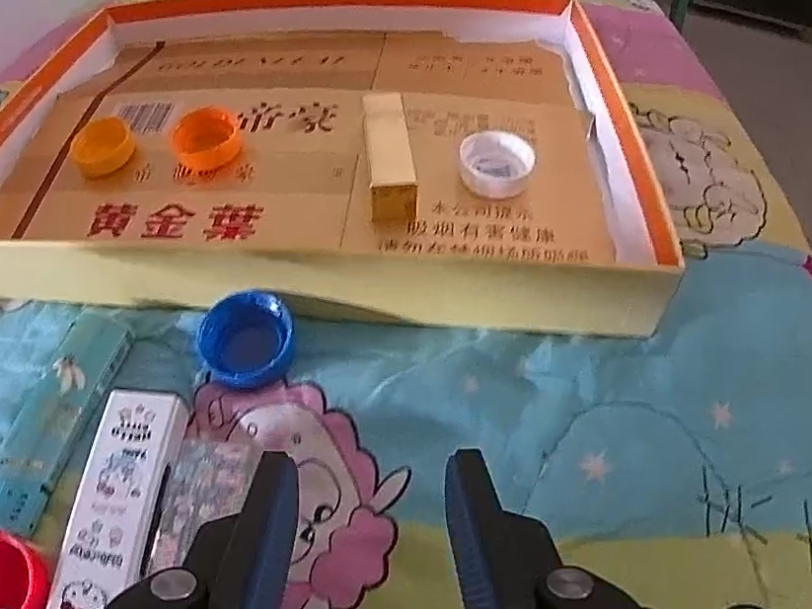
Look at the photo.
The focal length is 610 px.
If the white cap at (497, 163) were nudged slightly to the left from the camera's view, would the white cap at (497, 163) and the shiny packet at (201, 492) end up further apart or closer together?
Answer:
Closer together.
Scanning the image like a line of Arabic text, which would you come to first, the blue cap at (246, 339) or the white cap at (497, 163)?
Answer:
The white cap.
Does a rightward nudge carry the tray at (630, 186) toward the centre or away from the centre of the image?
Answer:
Away from the centre.
